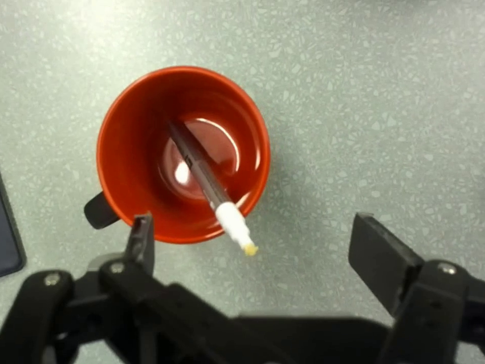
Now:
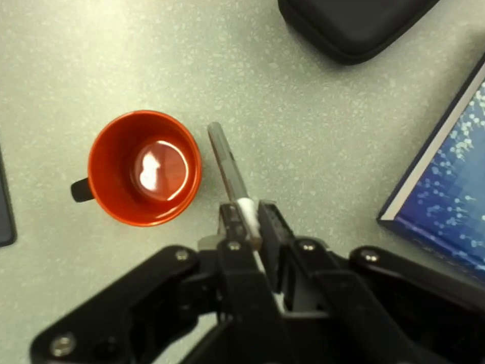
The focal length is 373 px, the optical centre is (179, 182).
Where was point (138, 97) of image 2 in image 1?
[162, 56]
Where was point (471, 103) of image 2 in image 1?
out of view
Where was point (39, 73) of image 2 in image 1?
[29, 43]
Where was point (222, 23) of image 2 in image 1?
out of view
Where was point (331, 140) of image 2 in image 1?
[447, 77]
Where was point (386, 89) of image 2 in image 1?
out of view
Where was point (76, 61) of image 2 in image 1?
[74, 20]
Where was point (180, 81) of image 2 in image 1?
[217, 25]
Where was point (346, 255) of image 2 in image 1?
out of view
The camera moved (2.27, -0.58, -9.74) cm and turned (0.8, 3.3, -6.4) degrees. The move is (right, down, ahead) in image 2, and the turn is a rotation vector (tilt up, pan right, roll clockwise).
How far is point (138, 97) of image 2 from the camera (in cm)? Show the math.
In image 1: (162, 56)
Lens distortion: small
Corrected for the turn = (162, 56) rotated by (-0.8, -3.3, 6.4) degrees = (154, 59)
Parallax in y = 59 - 97 = -38 px
Pixels from centre = 59 - 182 = -123 px
Depth = (focal length * move down - pixels from centre * move ahead) / parallax = (373 * (-0.58) - (-123) * (-9.74)) / (-38) = (-216.34 - 1198.02) / (-38) = -1414.36 / (-38) = 37.2 cm
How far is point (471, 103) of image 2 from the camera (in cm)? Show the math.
In image 1: out of view, so can't triangulate
Depth by eye ~ 28.4 cm
